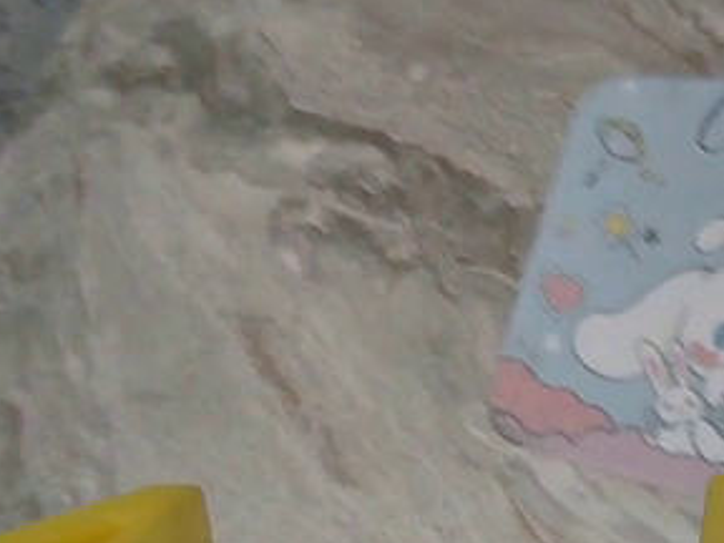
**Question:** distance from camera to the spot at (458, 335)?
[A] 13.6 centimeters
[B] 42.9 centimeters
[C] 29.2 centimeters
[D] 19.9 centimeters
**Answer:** [B] 42.9 centimeters

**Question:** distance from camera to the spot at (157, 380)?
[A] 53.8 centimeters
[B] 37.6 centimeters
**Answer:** [A] 53.8 centimeters

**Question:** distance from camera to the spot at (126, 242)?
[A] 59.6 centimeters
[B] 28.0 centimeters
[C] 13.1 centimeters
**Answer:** [A] 59.6 centimeters

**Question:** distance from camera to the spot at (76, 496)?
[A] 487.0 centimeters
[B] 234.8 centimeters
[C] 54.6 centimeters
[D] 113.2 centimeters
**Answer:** [C] 54.6 centimeters

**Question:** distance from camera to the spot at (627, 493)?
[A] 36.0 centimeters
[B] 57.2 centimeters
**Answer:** [A] 36.0 centimeters

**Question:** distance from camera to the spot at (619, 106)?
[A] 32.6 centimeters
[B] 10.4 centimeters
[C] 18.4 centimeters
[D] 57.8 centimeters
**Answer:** [A] 32.6 centimeters

